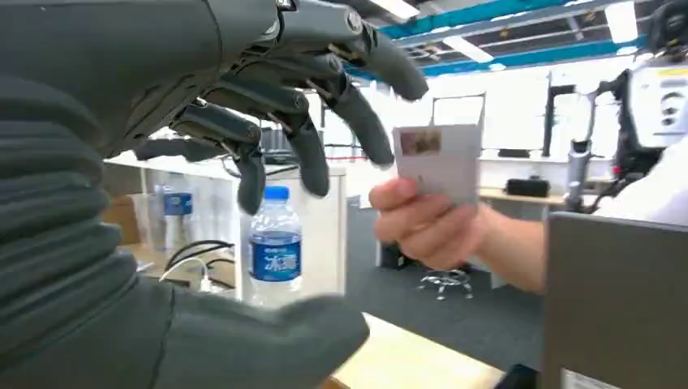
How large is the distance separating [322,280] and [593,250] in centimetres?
38.9

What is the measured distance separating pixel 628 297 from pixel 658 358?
0.030 meters

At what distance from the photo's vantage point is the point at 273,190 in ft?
1.314

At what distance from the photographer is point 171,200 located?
74.5 cm

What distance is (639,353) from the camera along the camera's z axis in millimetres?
168

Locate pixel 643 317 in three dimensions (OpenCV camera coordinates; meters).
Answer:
(0.139, 0.056, 0.165)

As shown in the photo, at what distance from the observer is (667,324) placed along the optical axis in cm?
15.9

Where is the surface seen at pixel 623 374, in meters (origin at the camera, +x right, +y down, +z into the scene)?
(0.136, 0.088, 0.174)

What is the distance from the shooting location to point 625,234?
0.539 feet

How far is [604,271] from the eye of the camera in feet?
0.564

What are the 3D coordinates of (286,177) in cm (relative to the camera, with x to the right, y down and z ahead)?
(-8.7, -3.2, 46.2)

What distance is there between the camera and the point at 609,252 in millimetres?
170

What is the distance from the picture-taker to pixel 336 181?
0.527 m

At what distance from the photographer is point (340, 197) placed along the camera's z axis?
53.4 cm

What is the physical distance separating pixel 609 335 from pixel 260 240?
0.319 metres
